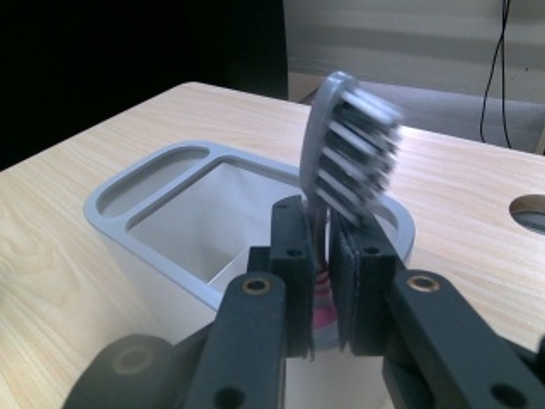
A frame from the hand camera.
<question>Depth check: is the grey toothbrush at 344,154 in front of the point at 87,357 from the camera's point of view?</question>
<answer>yes</answer>
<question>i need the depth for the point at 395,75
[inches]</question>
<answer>57.8 inches</answer>
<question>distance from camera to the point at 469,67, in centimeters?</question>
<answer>127.7 centimeters</answer>
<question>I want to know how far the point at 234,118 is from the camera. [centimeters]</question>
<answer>50.0 centimeters</answer>
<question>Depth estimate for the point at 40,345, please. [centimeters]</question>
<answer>26.2 centimeters</answer>
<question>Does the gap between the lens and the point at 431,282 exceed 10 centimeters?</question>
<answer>no</answer>
